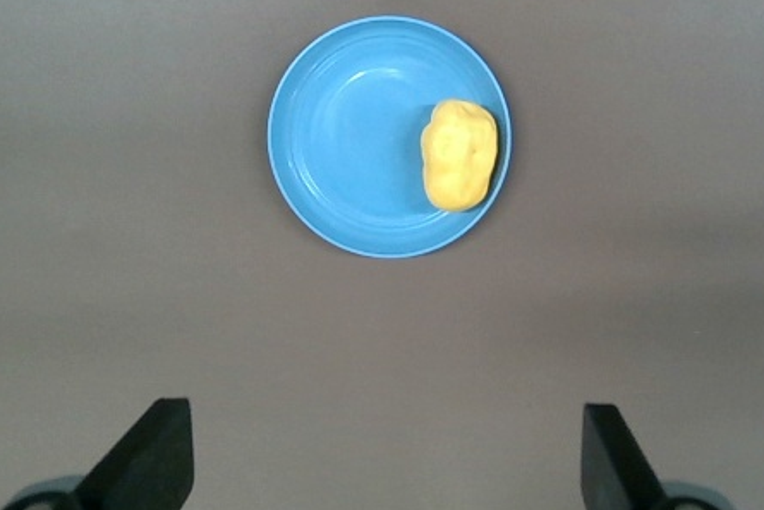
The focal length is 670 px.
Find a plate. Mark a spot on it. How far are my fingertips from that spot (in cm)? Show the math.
Where the fingertips would meet: at (393, 418), depth ≈ 16.4 cm
Plate: at (354, 100), depth ≈ 55.9 cm
Ahead = object depth − fingertip depth = 55.9 − 16.4 = 39.5 cm
Right of the fingertips ≈ -5.8 cm
Down from the fingertips ≈ -12.3 cm
Distance = √(ahead² + right² + down²) = √(39.5² + (-5.8)² + (-12.3)²) = 41.8 cm
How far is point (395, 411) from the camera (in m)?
0.61
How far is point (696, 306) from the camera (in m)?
0.59
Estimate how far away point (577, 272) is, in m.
0.59
